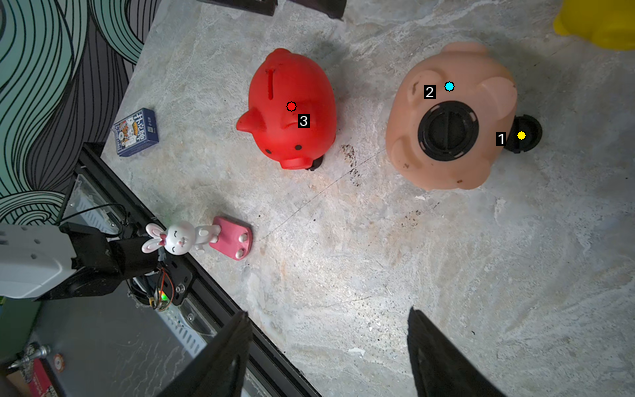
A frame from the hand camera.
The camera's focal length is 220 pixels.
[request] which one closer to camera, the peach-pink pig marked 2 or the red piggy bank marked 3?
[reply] peach-pink pig
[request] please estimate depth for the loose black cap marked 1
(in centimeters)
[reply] 23.7
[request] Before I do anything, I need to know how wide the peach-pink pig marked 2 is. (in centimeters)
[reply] 9.6
